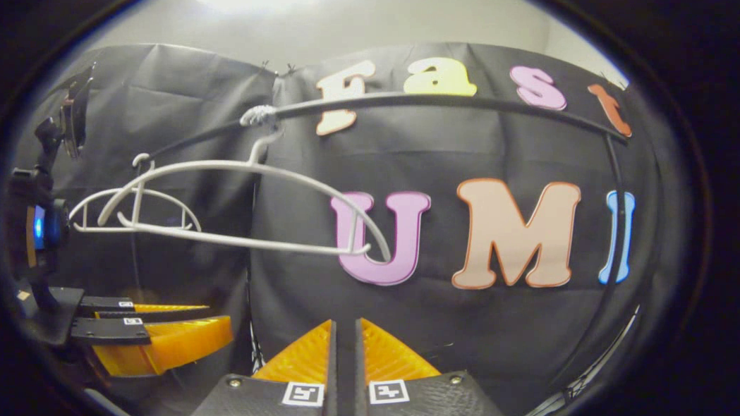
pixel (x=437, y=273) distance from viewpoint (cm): 56
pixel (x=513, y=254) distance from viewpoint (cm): 48
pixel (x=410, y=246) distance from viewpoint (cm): 60
